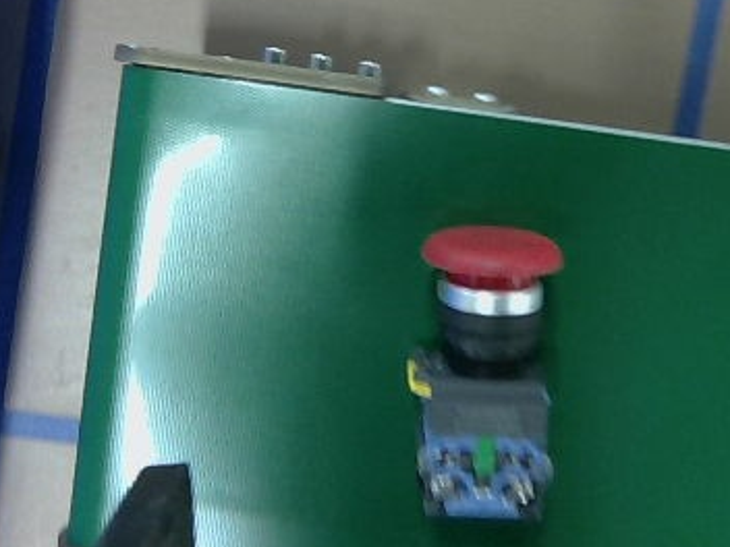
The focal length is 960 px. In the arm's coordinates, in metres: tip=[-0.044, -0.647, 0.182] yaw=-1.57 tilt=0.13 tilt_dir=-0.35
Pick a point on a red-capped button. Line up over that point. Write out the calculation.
Red-capped button: at (486, 257)
Where the gripper would land: (448, 334)
Error right in the picture ~ 0.011 m
Error up in the picture ~ 0.023 m
Picture right, in the arm's axes = (cos(yaw), sin(yaw)) = (cos(-1.57), sin(-1.57)) = (0.001, -1.000)
Picture up, in the arm's axes = (-sin(yaw), cos(yaw)) = (1.000, 0.001)
Move = error right * picture right + error up * picture up = 0.011 * (0.001, -1.000) + 0.023 * (1.000, 0.001) = (0.023, -0.011) m
New position = tip + move = (-0.044, -0.647) + (0.023, -0.011) = (-0.021, -0.658) m
Length of the move = sqrt(0.023**2 + (-0.011)**2) = 0.025 m
Already lined up (within 0.02 m)? 0.025 >= 0.02, so no
